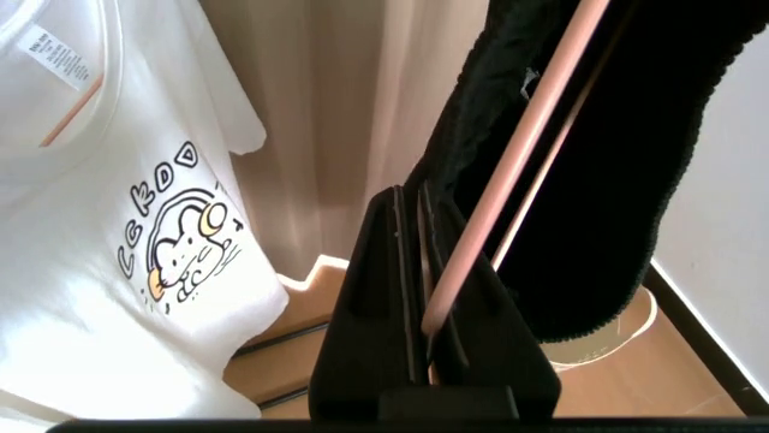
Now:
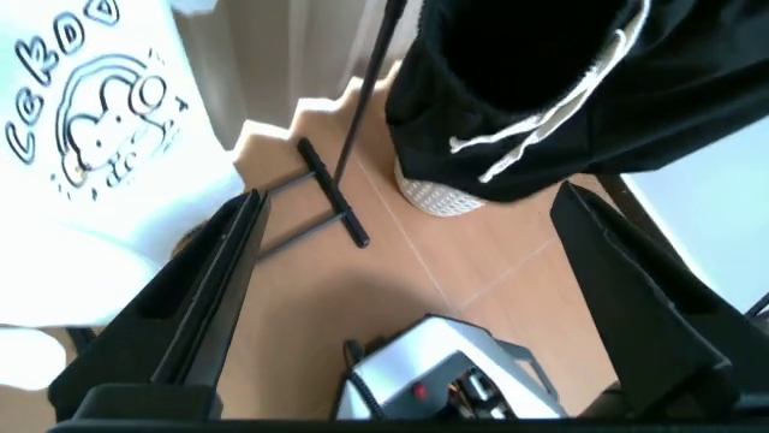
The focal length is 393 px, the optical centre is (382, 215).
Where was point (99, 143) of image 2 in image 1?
[174, 262]
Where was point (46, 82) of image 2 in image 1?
[145, 214]
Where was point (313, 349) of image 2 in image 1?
out of view
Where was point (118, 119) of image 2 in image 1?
[190, 241]
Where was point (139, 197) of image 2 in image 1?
[196, 311]
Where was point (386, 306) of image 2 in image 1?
out of view
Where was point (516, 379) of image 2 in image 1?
out of view
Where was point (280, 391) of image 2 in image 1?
out of view
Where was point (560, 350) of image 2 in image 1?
out of view
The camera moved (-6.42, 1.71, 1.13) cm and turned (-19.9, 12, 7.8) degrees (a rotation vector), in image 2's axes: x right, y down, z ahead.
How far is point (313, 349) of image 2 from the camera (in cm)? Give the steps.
Match in image 1: out of view, so can't triangulate
Estimated depth ≈ 114.2 cm
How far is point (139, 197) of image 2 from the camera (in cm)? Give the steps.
Match in image 1: (196, 311)
Lens distortion: small
Corrected for the turn = (196, 311) rotated by (19.9, -12, -7.8) degrees = (99, 208)
Parallax in x = 99 - 139 = -40 px
Pixels from centre = 99 - 382 = -283 px
Depth = (focal length * move right - pixels from centre * move ahead) / parallax = (393 * (-6.42) - (-283) * 1.13) / (-40) = (-2523.06 - (-319.79)) / (-40) = -2203.27 / (-40) = 55.1 cm
